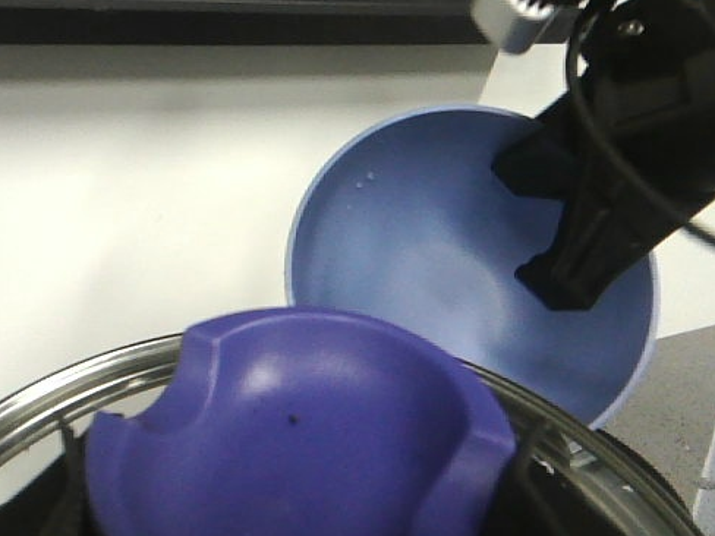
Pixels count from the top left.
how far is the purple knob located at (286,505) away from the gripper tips Distance is 1.2 centimeters.
